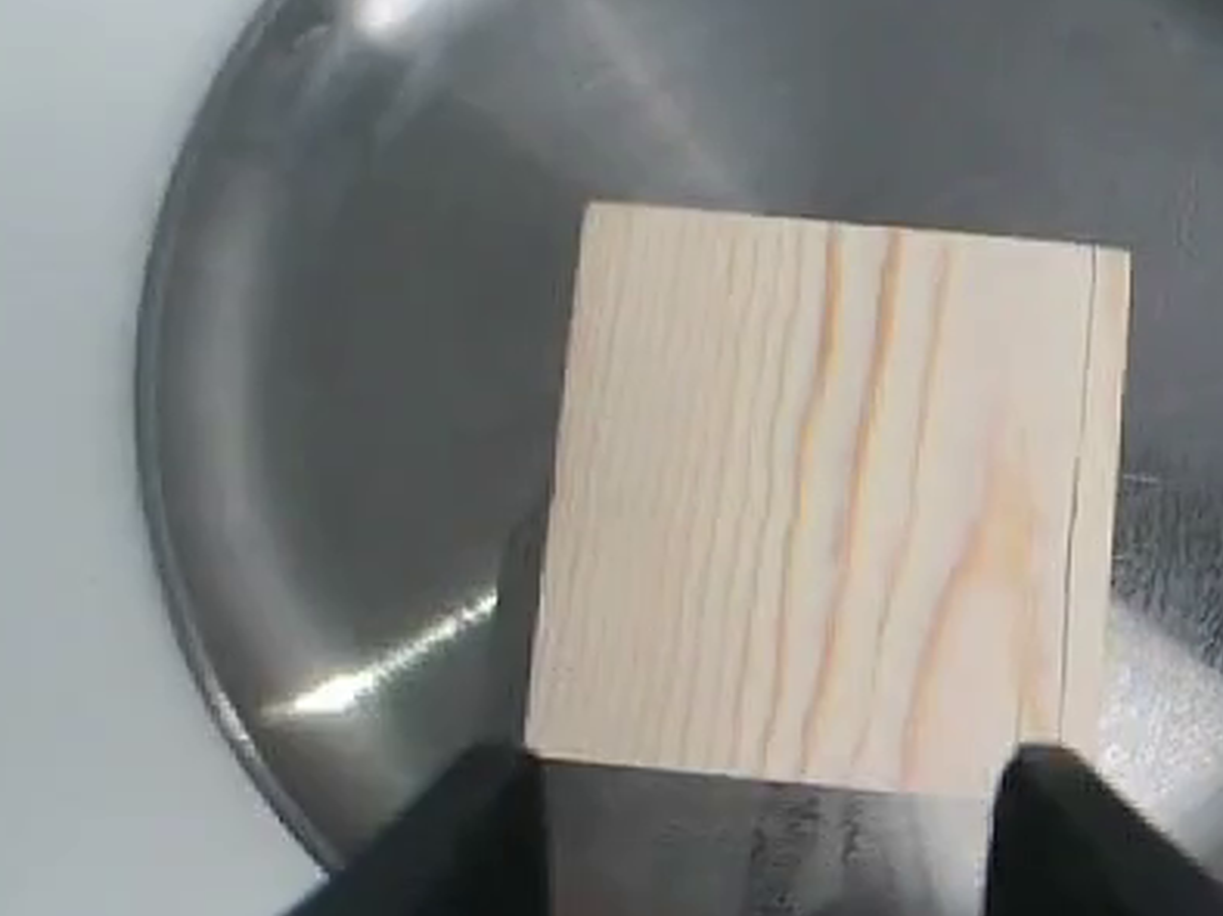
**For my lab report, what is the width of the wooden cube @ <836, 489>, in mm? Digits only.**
77

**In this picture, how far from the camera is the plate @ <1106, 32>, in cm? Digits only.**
30.2

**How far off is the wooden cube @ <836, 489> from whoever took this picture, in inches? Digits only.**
8.4

